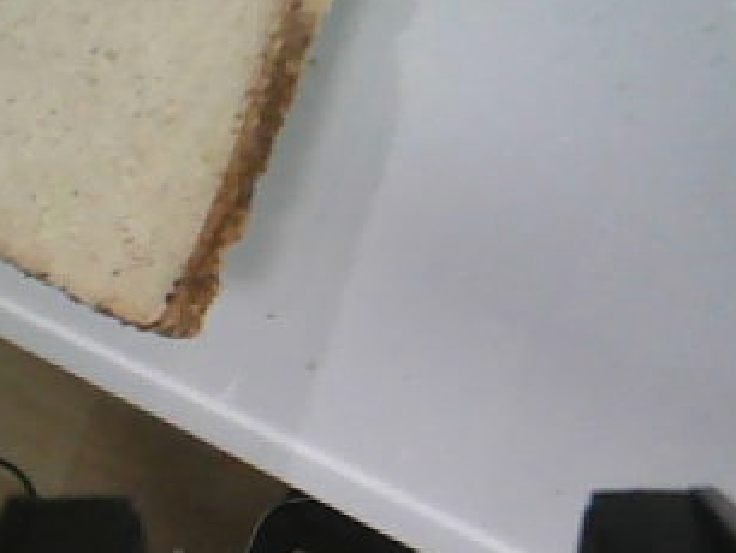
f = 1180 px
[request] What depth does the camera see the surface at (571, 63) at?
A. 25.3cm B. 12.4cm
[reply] A
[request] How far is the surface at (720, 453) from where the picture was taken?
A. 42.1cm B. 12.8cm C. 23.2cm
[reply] C
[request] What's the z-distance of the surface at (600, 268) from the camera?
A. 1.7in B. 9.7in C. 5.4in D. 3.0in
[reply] B
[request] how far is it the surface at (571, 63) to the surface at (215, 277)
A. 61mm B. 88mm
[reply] B
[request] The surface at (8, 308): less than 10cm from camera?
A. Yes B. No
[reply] B
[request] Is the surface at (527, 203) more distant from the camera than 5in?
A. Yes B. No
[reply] A
